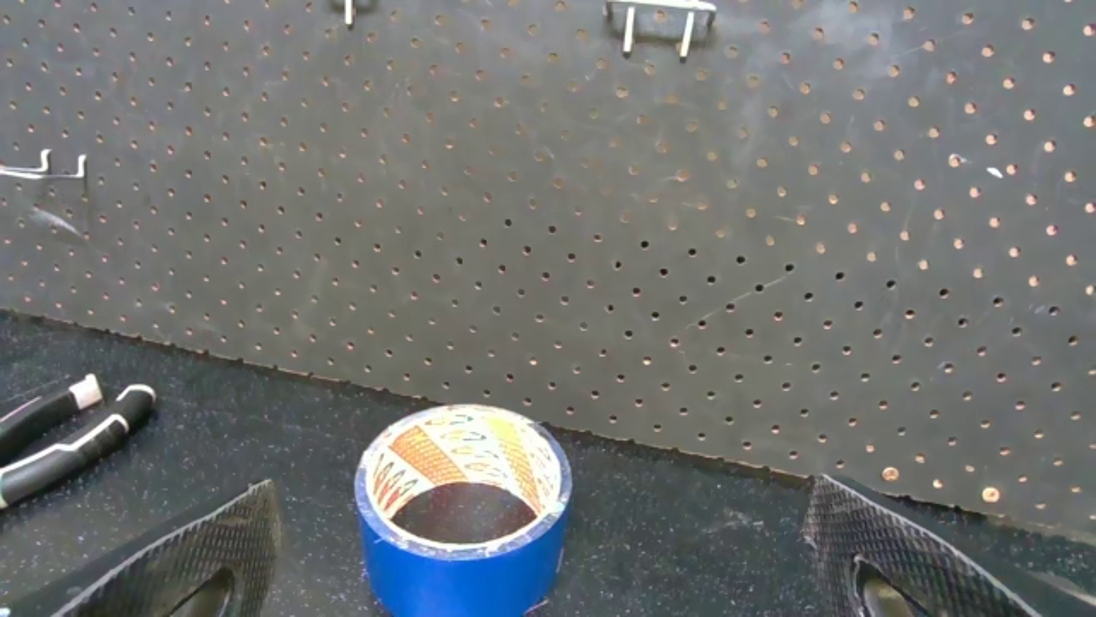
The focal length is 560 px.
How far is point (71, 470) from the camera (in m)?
0.28
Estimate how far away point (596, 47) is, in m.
0.29
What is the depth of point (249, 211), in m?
0.35
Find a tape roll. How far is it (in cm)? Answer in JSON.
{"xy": [473, 444], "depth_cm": 28.0}
